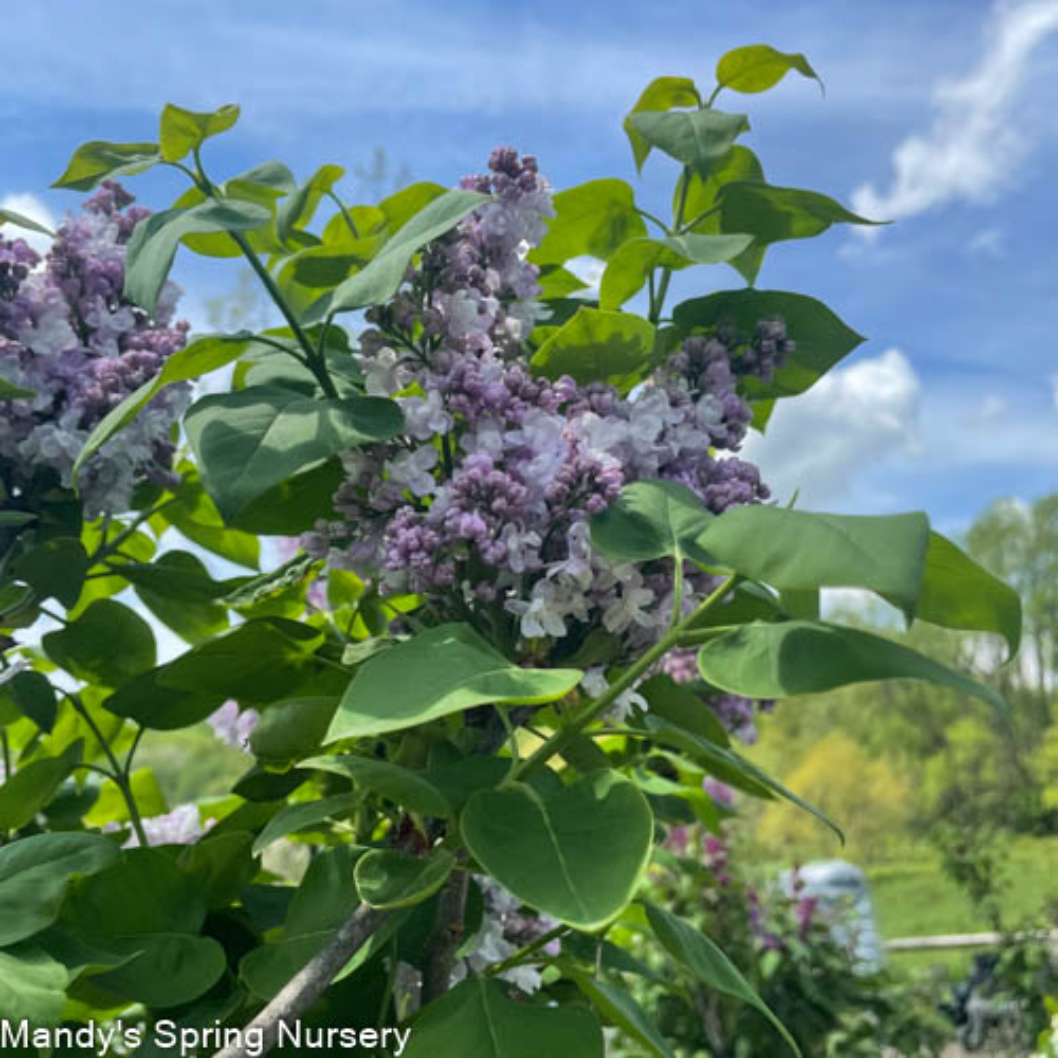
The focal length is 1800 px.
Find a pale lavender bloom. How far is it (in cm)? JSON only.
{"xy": [170, 828], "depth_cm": 85.1}
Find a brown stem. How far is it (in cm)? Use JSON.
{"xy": [445, 938], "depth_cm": 61.6}
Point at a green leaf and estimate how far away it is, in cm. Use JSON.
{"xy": [817, 661], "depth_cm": 50.9}
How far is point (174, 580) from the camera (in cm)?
74.6
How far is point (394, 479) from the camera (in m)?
0.58
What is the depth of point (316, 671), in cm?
64.0
